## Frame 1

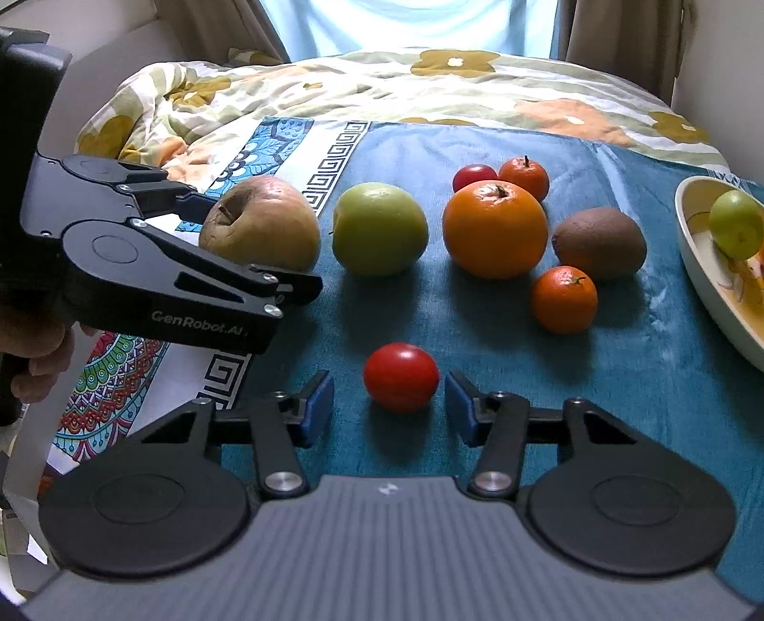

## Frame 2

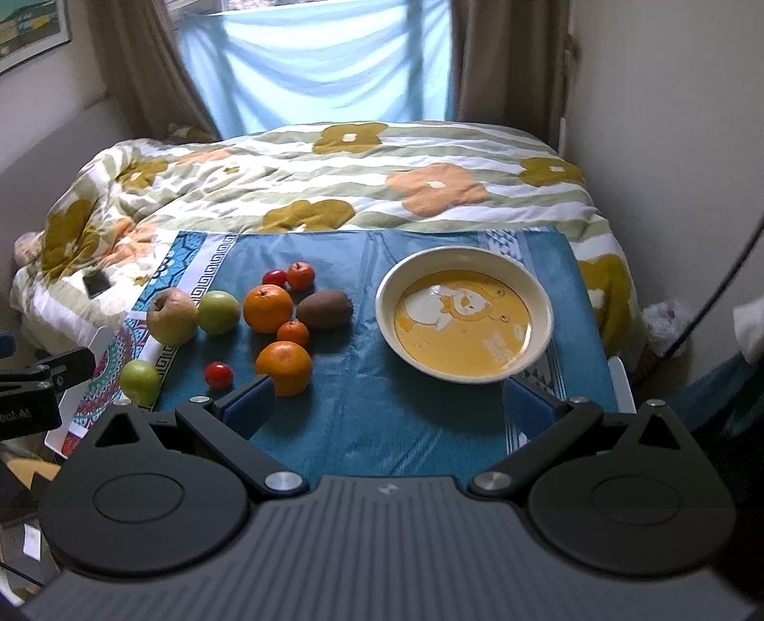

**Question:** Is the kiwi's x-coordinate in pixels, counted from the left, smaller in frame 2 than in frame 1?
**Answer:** Yes.

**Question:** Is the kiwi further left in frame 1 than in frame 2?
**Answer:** No.

